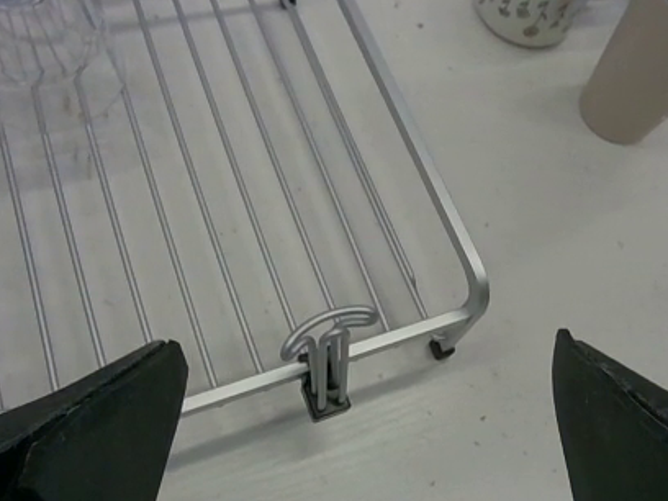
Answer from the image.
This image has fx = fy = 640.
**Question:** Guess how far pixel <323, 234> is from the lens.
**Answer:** Its depth is about 418 mm.

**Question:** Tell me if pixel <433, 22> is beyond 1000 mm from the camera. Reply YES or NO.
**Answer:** NO

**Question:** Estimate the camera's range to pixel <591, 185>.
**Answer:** Pixel <591, 185> sits about 462 mm away.

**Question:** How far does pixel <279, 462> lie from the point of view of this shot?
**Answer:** The camera is 353 mm from pixel <279, 462>.

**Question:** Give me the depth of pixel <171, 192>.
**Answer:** Its depth is about 418 mm.

